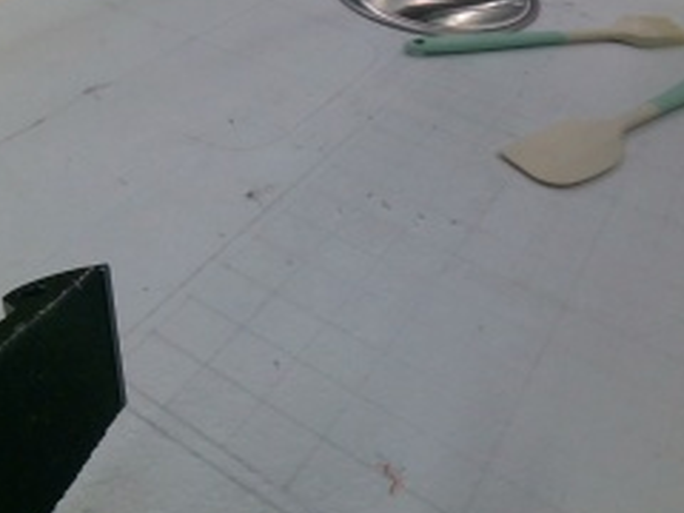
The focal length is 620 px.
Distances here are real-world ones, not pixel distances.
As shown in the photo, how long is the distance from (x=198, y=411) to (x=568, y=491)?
0.118 metres

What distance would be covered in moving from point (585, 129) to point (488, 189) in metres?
0.083

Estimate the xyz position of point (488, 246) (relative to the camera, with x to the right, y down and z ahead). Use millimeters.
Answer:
(62, -4, 260)

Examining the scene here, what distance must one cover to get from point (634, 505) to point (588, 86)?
25.5cm

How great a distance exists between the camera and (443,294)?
240 mm

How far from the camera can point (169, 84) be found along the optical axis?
0.332 m

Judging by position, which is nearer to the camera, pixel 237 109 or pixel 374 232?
pixel 374 232

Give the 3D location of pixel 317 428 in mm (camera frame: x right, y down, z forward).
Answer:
(-8, 55, 196)

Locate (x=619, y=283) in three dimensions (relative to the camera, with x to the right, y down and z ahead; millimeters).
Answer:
(114, 11, 250)

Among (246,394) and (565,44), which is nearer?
(246,394)

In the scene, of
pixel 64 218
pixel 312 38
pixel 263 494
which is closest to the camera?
pixel 263 494

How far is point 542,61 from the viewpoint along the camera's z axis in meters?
0.379

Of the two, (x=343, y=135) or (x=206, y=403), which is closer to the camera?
(x=206, y=403)

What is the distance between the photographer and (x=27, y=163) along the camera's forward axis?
0.277m

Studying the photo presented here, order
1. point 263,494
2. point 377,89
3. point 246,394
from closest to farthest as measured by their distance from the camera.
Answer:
point 263,494 < point 246,394 < point 377,89

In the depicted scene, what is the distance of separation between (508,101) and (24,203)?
250 millimetres

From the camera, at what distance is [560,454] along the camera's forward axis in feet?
0.641

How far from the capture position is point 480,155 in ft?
1.005

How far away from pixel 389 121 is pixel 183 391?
0.595 feet

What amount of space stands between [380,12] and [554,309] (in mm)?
251

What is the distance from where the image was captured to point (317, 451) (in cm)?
19.1

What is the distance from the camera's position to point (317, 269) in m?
0.245

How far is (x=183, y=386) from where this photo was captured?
204 millimetres
